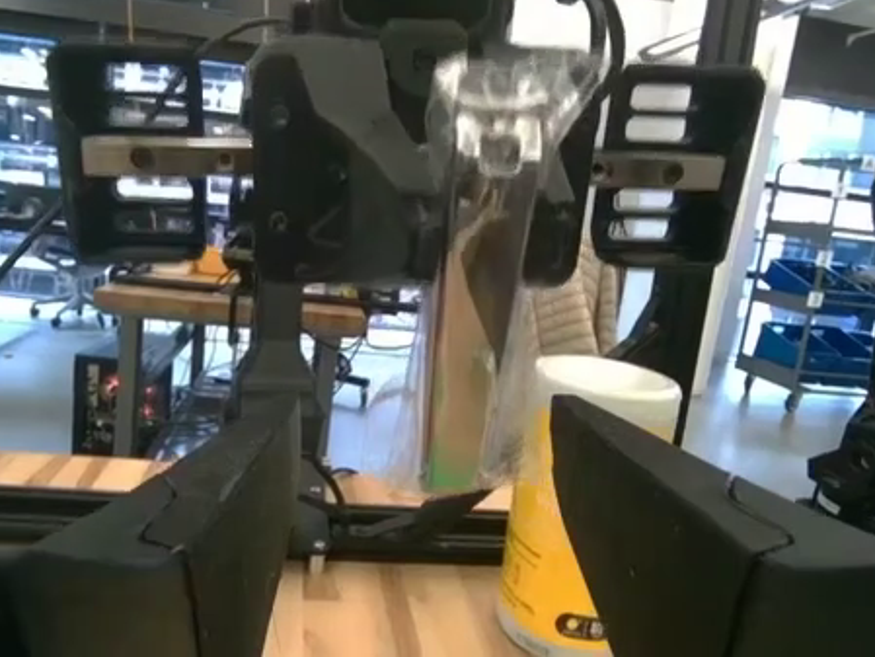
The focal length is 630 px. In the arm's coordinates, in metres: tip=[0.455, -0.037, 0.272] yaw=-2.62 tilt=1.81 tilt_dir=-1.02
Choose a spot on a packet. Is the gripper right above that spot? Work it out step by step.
Packet: at (488, 248)
Spot straight below the gripper: (436, 422)
Offset right in the picture ≈ 0.005 m
Offset up in the picture ≈ -0.004 m
Picture right, in the arm's axes = (cos(yaw), sin(yaw)) = (cos(-2.62), sin(-2.62)) = (-0.867, -0.498)
Picture up, in the arm's axes = (-sin(yaw), cos(yaw)) = (0.498, -0.867)
Move = offset right · picture right + offset up · picture up = 0.005 · (-0.867, -0.498) + (-0.004) · (0.498, -0.867) = (-0.006, 0.001) m
Target = tip + move = (0.455, -0.037) + (-0.006, 0.001) = (0.449, -0.036) m
Distance to move = √((-0.006)² + 0.001²) = 0.006 m
Lined up (within 0.02 m)? 0.006 < 0.02, so yes
